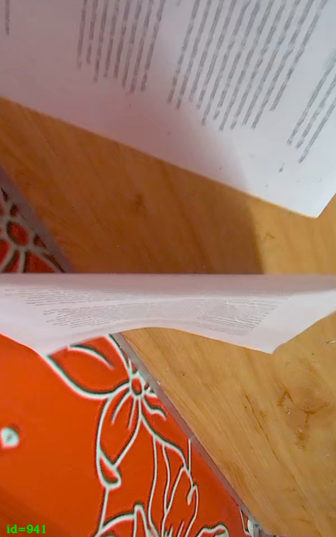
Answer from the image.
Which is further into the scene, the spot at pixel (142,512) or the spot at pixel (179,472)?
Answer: spot at pixel (179,472)
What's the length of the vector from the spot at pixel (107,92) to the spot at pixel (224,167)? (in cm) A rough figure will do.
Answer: 8
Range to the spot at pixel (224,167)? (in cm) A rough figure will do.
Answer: 25
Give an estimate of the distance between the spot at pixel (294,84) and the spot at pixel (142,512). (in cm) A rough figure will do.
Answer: 47
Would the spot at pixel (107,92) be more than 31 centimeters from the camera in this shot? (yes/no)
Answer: No
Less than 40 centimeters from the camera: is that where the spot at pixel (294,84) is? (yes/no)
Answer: Yes
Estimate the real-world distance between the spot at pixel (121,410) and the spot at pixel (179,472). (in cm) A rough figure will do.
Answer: 17
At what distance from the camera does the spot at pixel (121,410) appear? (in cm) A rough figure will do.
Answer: 44
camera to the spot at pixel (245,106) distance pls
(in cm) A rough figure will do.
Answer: 22
